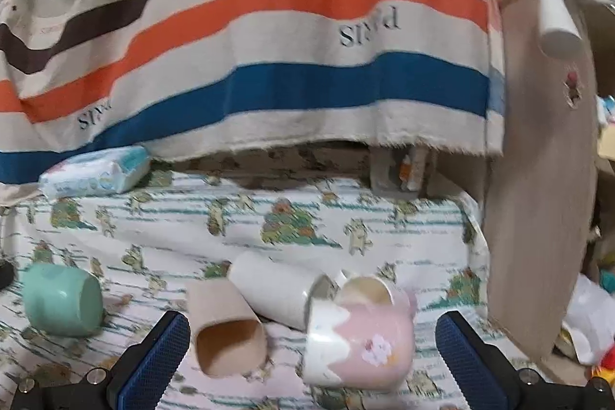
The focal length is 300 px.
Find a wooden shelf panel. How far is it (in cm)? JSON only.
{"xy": [545, 192], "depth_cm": 28.1}
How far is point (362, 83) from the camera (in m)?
0.376
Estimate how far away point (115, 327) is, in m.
0.301
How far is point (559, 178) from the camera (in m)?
0.255
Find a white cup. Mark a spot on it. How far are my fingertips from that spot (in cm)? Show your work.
Where the fingertips would meet: at (316, 308), depth ≈ 12.9 cm
White cup: at (278, 290), depth ≈ 33.5 cm
Ahead = object depth - fingertip depth = 33.5 - 12.9 = 20.6 cm
Right of the fingertips ≈ -4.2 cm
Down from the fingertips ≈ 3.7 cm
Total distance = sqrt(ahead^2 + right^2 + down^2) = sqrt(20.6^2 + (-4.2)^2 + 3.7^2) = 21.3 cm
